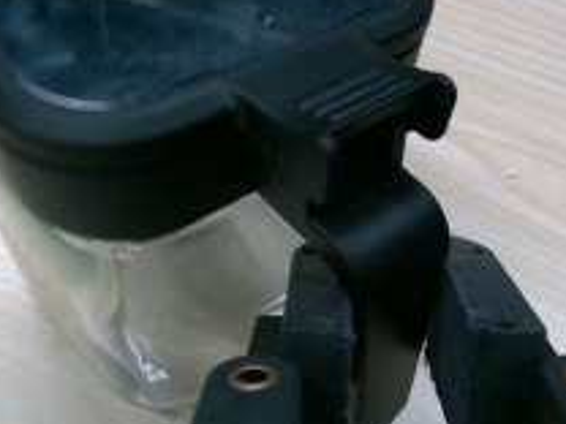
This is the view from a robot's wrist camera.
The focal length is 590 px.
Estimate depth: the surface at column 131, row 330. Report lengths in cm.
About 14.8 cm
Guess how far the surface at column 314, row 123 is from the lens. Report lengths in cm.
About 7.4 cm
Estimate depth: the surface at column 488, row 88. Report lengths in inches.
About 8.9 in
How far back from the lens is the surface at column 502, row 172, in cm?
About 19.8 cm
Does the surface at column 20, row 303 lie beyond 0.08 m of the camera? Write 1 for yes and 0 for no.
1
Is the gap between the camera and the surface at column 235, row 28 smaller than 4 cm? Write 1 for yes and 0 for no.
0
